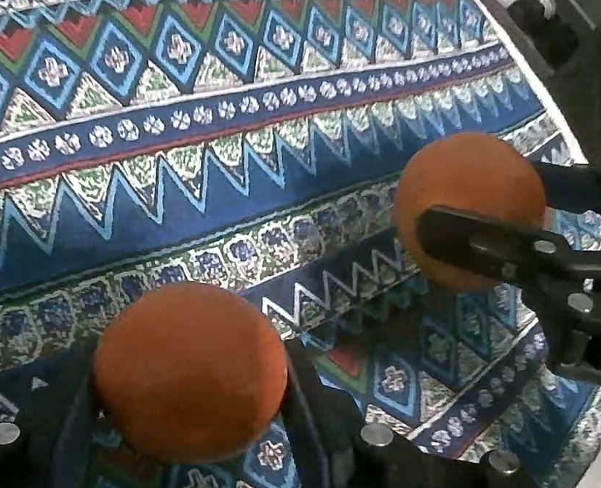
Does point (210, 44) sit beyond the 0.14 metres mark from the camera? Yes
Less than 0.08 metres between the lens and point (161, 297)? No
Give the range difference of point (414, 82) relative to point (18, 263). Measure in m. 0.155 metres
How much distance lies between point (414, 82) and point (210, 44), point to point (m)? 0.157 metres
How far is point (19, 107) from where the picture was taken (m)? 0.174 metres
